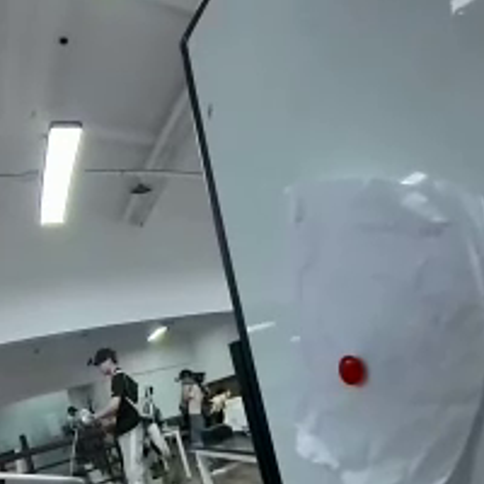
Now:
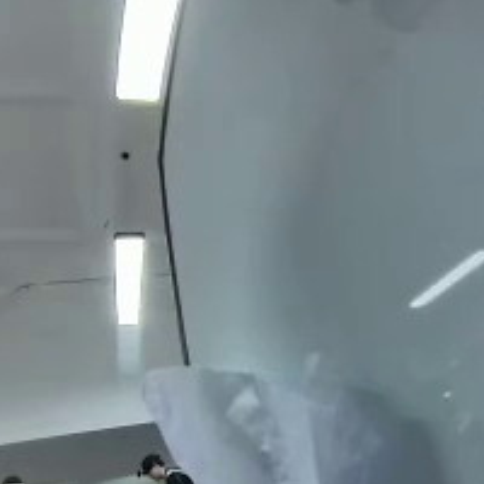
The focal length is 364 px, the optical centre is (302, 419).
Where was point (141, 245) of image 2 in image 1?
[77, 136]
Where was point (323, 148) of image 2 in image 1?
[480, 104]
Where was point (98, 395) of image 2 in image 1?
[15, 305]
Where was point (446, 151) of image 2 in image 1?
out of view
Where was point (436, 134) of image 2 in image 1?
out of view
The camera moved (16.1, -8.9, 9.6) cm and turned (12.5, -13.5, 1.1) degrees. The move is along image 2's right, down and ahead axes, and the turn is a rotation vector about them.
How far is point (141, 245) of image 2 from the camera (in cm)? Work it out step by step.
Same point in image 1: (77, 136)
Lens distortion: too large to triangulate
Estimated depth ~ 225.7 cm
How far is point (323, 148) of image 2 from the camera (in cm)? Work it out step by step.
Same point in image 1: (480, 104)
Lens distortion: too large to triangulate
Estimated depth ~ 10.6 cm
